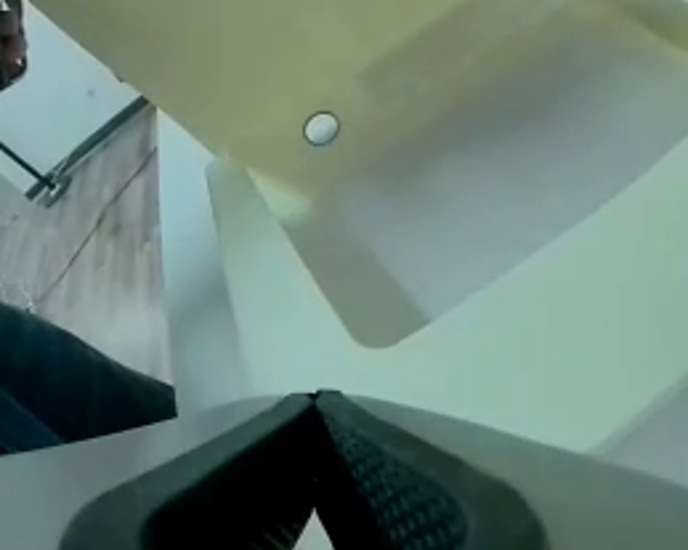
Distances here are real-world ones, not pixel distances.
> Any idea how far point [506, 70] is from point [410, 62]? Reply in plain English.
The segment joining point [506, 70] and point [410, 62] has a length of 0.072 m.
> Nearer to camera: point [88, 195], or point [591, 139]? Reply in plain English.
Between point [88, 195] and point [591, 139], the one that comes first in depth is point [591, 139].
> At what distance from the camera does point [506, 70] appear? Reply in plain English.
The range from the camera to point [506, 70] is 0.264 m.
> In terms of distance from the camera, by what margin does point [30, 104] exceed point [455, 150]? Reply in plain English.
With point [455, 150] set to zero depth, point [30, 104] sits at 1.834 m.
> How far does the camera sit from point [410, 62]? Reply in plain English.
Point [410, 62] is at a depth of 0.274 m.
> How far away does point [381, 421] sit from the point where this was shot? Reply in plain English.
The estimated depth of point [381, 421] from the camera is 0.098 m.
